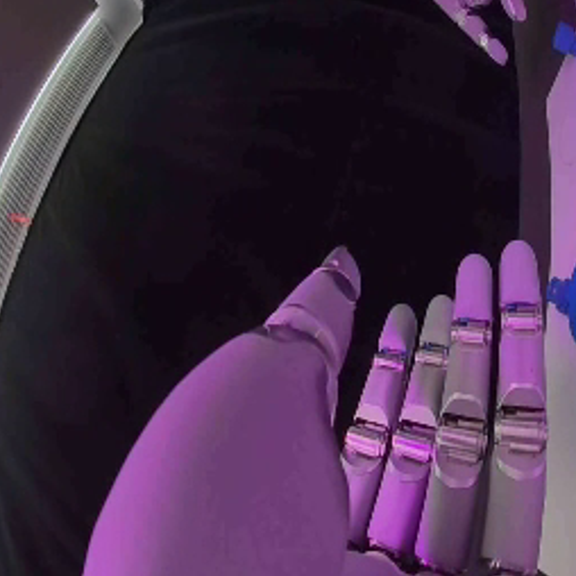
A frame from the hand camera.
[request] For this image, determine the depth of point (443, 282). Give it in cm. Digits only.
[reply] 56.7
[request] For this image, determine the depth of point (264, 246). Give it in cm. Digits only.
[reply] 69.1
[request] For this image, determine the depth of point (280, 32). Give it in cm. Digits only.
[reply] 93.1
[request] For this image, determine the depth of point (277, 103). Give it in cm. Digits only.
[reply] 81.9
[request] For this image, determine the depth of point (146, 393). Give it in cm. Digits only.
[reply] 66.6
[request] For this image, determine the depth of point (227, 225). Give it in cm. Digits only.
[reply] 73.4
